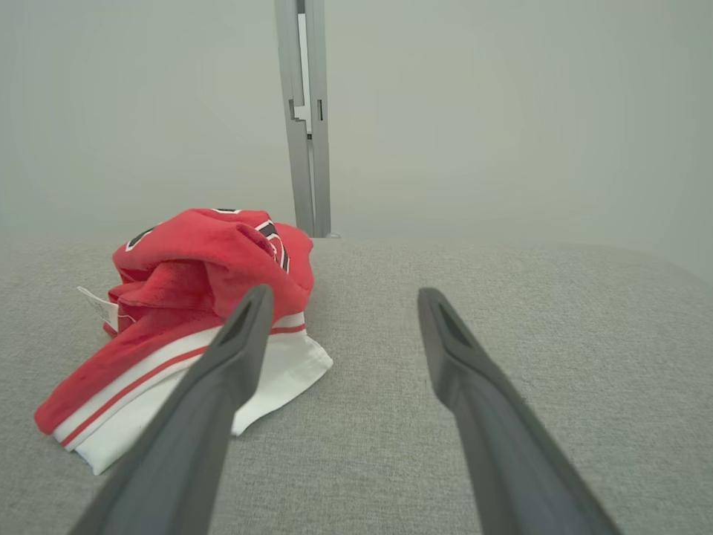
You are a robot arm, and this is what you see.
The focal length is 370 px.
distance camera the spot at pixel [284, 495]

~18.9 centimeters

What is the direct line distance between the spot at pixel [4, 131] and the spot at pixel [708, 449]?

~114.4 centimeters

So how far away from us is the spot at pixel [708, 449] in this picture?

~21.5 centimeters

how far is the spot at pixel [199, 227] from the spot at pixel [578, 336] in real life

~28.9 centimeters

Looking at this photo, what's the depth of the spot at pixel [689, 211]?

~69.9 centimeters

